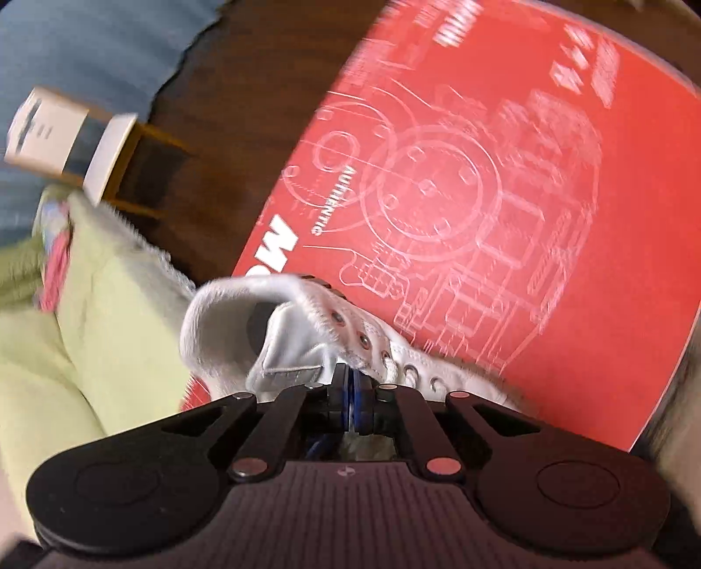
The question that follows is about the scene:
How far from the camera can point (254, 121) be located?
1.234 metres

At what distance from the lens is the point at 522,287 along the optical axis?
213mm

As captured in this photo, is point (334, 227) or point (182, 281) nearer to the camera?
point (334, 227)

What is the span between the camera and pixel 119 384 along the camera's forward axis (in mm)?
842

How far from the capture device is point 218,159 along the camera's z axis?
4.274ft

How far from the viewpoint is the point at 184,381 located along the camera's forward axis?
27.50 inches

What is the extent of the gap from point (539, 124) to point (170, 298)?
100.0 centimetres

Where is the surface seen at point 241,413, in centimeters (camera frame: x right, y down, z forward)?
(-2.7, 3.0, 7.7)

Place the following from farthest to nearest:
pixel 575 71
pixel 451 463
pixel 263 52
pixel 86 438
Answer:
1. pixel 263 52
2. pixel 86 438
3. pixel 575 71
4. pixel 451 463

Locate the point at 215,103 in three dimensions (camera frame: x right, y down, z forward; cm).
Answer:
(-67.9, -99.8, 137.1)

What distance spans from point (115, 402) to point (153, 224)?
0.975 m

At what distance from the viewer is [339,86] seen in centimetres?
28.1

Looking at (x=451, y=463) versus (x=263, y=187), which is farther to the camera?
(x=263, y=187)

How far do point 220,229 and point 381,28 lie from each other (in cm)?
113.1

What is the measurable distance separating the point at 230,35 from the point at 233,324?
7.084 ft

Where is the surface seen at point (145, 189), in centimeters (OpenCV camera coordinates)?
(-115.0, -61.6, 153.4)

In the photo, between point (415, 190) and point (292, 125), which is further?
point (292, 125)

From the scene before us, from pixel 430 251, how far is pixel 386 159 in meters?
0.090

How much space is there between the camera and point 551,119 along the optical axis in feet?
0.664

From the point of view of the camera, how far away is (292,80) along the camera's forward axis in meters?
1.173

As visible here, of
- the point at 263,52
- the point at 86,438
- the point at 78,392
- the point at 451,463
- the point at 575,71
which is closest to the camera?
the point at 451,463

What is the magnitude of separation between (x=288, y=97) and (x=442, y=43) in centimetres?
115.0

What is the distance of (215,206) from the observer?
1276 millimetres
